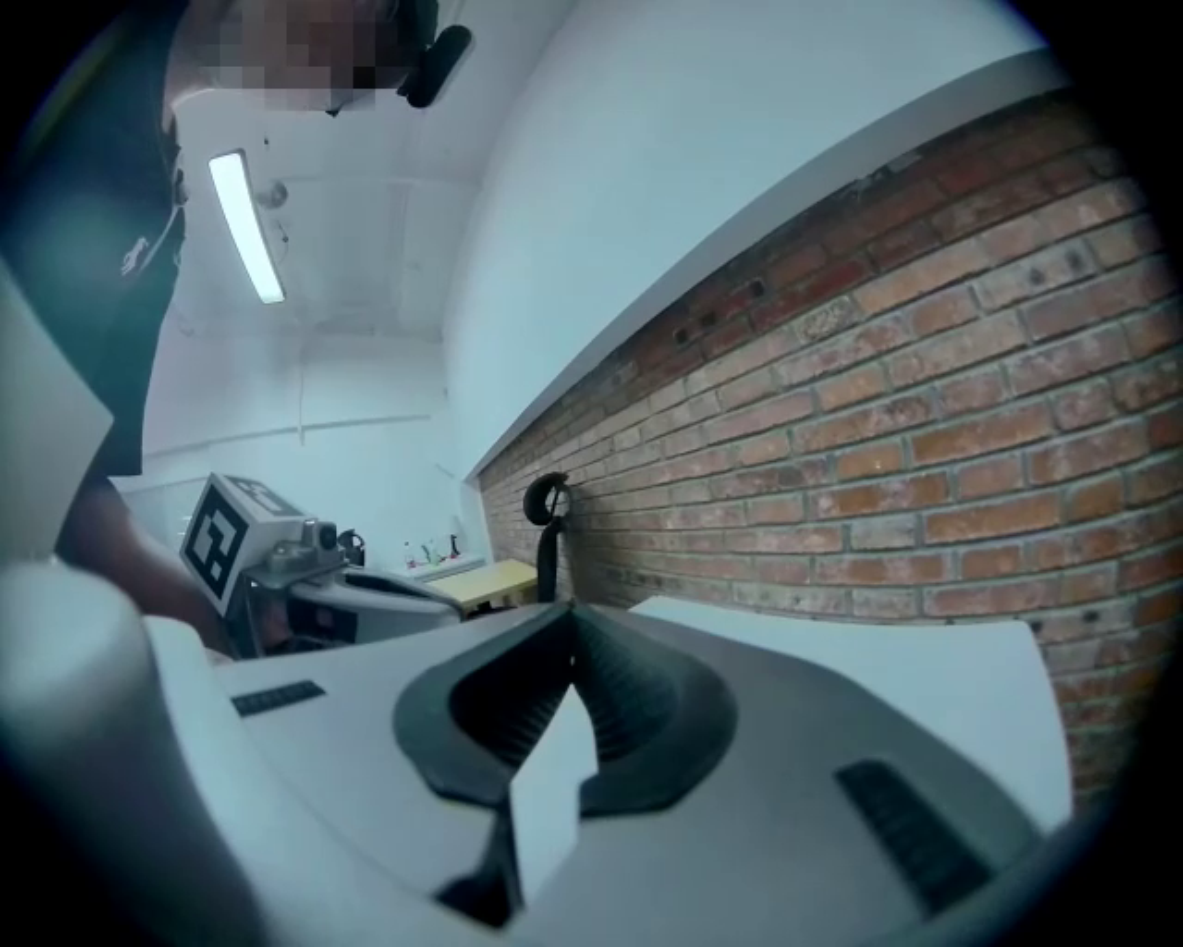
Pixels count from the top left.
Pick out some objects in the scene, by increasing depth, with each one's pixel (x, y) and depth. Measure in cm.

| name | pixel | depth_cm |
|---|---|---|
| yellow wooden table | [505, 579] | 123.6 |
| black headphones | [350, 542] | 162.0 |

